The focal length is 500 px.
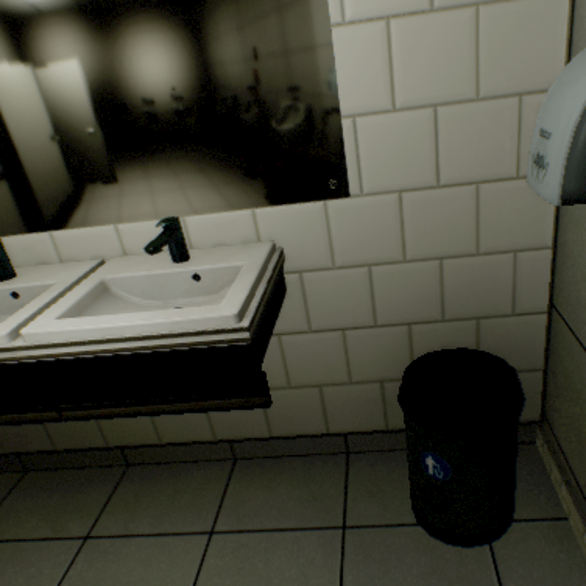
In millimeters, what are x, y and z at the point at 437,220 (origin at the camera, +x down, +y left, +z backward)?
(-242, -494, -1659)

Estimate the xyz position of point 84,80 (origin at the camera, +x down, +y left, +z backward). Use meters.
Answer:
(-0.66, 0.63, -1.64)

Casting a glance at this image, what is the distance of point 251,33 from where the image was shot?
4.96 feet

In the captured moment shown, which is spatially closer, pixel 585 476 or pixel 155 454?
pixel 585 476

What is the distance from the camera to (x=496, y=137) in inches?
60.0

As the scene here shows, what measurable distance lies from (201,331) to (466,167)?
977 mm

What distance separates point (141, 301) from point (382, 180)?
891mm

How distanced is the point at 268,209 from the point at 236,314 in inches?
22.7

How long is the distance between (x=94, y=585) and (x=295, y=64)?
73.0 inches

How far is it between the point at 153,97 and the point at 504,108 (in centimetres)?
108

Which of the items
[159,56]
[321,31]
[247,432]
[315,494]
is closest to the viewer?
[321,31]

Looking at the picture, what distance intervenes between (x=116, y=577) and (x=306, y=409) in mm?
899

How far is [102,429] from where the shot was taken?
2260 mm

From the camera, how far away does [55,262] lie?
76.0 inches

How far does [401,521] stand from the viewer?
1.75 metres

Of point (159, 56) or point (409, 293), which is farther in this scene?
point (409, 293)

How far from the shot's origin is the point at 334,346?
6.30ft

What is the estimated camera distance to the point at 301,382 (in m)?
2.01

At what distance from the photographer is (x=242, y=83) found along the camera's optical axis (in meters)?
1.57

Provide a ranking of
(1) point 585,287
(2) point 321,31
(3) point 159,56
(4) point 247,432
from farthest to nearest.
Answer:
(4) point 247,432 > (3) point 159,56 > (2) point 321,31 > (1) point 585,287

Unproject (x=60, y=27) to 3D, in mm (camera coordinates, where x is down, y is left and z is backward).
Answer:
(-786, 682, -1585)

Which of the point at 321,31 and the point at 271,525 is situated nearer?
the point at 321,31

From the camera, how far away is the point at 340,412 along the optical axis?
2.05 m
